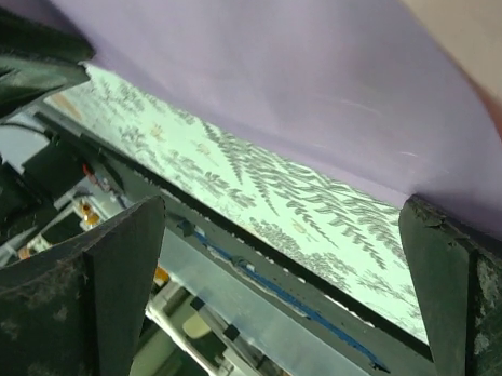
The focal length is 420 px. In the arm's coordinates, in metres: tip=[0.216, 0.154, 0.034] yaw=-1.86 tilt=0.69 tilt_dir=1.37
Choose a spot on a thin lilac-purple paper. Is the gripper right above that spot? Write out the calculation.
Thin lilac-purple paper: pixel (218, 1)
Spot straight below the gripper: (330, 154)
Gap right in the picture ≈ -0.049 m
Gap up in the picture ≈ 0.047 m
Picture right, in the arm's axes = (cos(yaw), sin(yaw)) = (cos(-1.86), sin(-1.86)) = (-0.285, -0.958)
Picture up, in the arm's axes = (-sin(yaw), cos(yaw)) = (0.958, -0.285)
Move = gap right * picture right + gap up * picture up = -0.049 * (-0.285, -0.958) + 0.047 * (0.958, -0.285) = (0.059, 0.034) m
Target = tip + move = (0.216, 0.154) + (0.059, 0.034) = (0.275, 0.188) m
Length of the move = sqrt(0.059^2 + 0.034^2) = 0.068 m
Lined up (within 0.02 m)? 0.068 >= 0.02, so no
